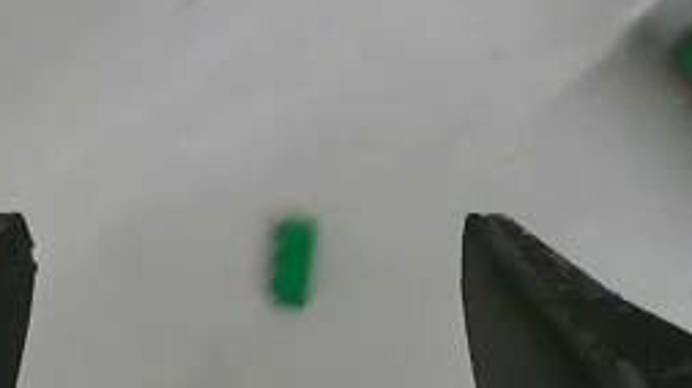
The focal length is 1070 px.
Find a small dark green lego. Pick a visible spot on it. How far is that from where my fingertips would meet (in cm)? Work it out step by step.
Where the fingertips would meet: at (239, 236), depth ≈ 14.9 cm
Small dark green lego: at (294, 233), depth ≈ 30.1 cm
Forward = object depth − fingertip depth = 30.1 − 14.9 = 15.2 cm
Right of the fingertips ≈ 0.9 cm
Down from the fingertips ≈ 1.6 cm
Total distance = √(forward² + right² + down²) = √(15.2² + 0.9² + 1.6²) = 15.3 cm
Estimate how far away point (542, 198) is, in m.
0.294
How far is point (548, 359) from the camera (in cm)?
10.2
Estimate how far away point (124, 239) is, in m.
0.311
